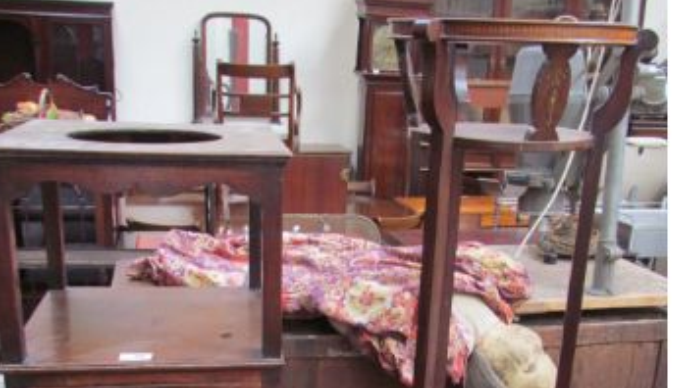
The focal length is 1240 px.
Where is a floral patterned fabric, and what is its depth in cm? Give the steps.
Position in the image: (344, 287)
Edge pixels: (132, 263), (509, 310)
Apparent size = sqrt((509 - 132)^2 + (310 - 263)^2) = 380 px
Actual size ≈ 65.5 cm
Depth = focal length * actual size / apparent size = 1240 * 65.5 / 380 = 213.7 cm
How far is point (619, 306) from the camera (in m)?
2.228
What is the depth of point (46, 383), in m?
1.633
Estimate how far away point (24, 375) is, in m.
1.626
